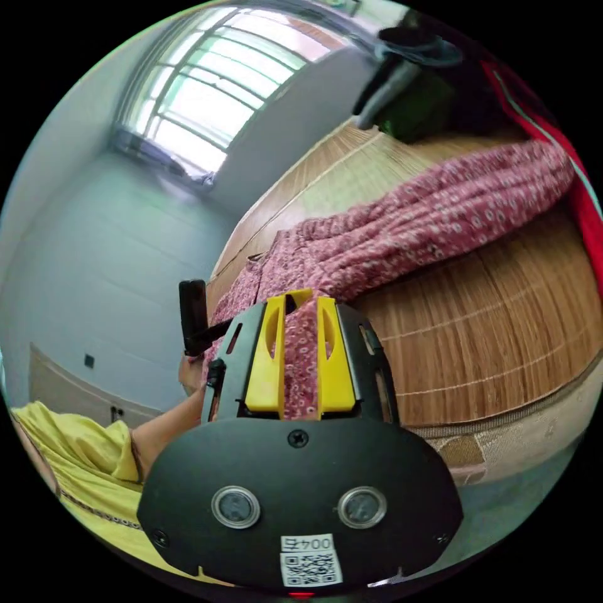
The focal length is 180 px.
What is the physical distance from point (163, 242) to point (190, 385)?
1.755 meters

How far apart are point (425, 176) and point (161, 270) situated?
2.201m

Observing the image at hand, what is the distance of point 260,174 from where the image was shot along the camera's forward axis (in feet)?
5.830

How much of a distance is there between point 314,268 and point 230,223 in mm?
2501

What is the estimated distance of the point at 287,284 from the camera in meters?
0.388

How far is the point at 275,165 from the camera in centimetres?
166.2

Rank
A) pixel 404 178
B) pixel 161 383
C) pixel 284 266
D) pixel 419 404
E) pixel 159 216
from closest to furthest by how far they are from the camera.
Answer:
pixel 419 404 < pixel 404 178 < pixel 284 266 < pixel 161 383 < pixel 159 216

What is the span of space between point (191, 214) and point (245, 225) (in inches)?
50.64

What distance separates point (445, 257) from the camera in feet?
0.543

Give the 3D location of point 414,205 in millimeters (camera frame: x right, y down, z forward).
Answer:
(159, -144, 194)

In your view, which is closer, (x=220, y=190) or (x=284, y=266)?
(x=284, y=266)

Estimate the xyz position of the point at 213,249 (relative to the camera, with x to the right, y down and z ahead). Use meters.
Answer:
(-1.147, -0.735, 2.022)

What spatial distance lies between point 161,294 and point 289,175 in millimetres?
1667

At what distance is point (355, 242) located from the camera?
0.861 feet

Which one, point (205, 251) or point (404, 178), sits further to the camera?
point (205, 251)

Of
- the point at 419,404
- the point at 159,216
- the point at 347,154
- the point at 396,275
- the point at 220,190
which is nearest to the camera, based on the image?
the point at 419,404

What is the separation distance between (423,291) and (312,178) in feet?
2.438

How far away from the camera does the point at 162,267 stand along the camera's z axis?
1546 millimetres

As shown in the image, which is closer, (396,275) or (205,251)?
(396,275)

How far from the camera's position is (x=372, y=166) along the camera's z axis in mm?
382

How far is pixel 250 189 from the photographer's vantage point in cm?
196.5

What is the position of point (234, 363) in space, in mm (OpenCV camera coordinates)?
(-31, 26, 74)

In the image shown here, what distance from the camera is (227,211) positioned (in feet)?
7.474
